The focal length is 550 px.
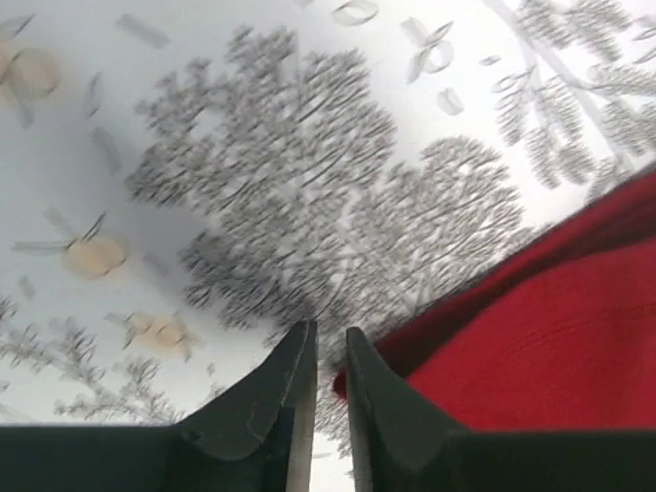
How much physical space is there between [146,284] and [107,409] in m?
0.048

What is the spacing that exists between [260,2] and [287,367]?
72mm

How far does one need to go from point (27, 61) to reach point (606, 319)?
159mm

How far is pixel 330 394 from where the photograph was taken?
168mm

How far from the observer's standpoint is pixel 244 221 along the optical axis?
5.20 inches

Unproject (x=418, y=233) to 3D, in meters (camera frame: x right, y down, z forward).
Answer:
(0.023, -0.003, 0.141)

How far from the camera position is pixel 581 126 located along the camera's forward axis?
13.1 cm

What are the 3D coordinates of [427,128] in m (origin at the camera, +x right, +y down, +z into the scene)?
(0.023, -0.027, 0.125)

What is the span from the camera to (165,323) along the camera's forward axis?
0.145 metres

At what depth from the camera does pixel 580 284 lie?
0.151m

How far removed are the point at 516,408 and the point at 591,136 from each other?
85mm

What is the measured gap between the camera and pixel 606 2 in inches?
4.56

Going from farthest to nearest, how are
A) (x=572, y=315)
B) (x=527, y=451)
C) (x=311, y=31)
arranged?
(x=572, y=315) → (x=311, y=31) → (x=527, y=451)

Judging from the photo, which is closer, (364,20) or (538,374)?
(364,20)

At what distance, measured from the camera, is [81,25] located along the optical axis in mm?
105

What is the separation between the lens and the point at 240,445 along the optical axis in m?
0.068

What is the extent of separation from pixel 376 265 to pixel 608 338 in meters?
0.076

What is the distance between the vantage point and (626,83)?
0.414 feet

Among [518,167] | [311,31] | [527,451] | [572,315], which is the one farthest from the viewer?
[572,315]

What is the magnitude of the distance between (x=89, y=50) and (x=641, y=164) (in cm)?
13.2

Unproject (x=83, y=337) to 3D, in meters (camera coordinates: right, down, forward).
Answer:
(-0.065, 0.024, 0.144)

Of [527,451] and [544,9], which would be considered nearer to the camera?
[527,451]

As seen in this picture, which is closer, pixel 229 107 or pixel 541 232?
pixel 229 107
